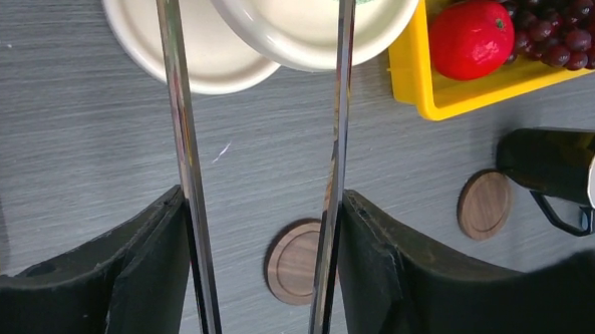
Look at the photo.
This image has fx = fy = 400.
Along the tool axis, the wooden coaster at pixel <485, 205> sits beyond the tool tip by 172 mm.
To bring the tool in line with the wooden coaster at pixel <485, 205>, nudge it right.
Looking through the camera, the black mug is about 420 mm away.
The sideways correction needed to align the end effector with the black mug is 303 mm to the right.
